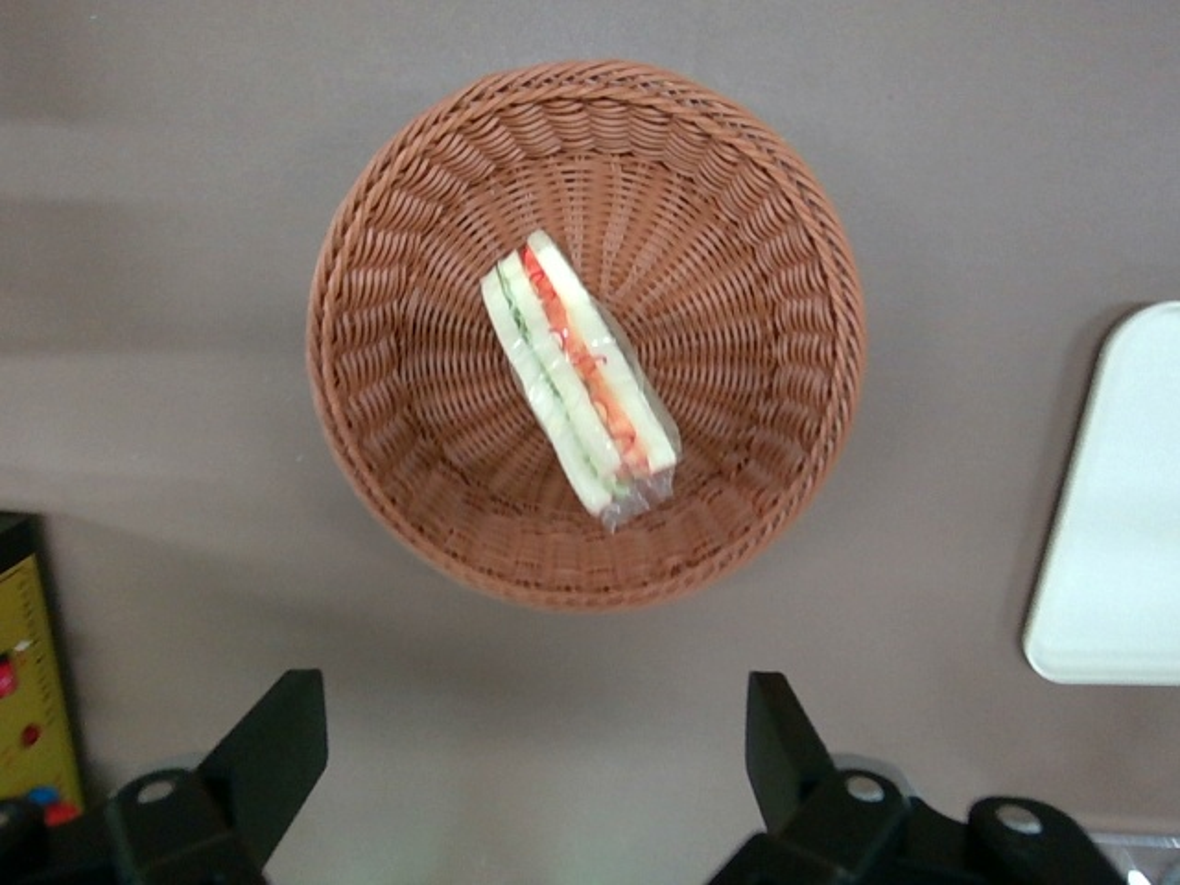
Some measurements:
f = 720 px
Operator: Test: the round reddish-brown wicker basket @ <406, 498> width greater than 0.67 meters?
Robot: no
Operator: i need the depth for the round reddish-brown wicker basket @ <406, 498>
[metres] Number only.
Robot: 0.416
Operator: Which is at less depth: the sandwich @ <578, 397> or the cream-beige tray @ <1125, 517>?
Robot: sandwich
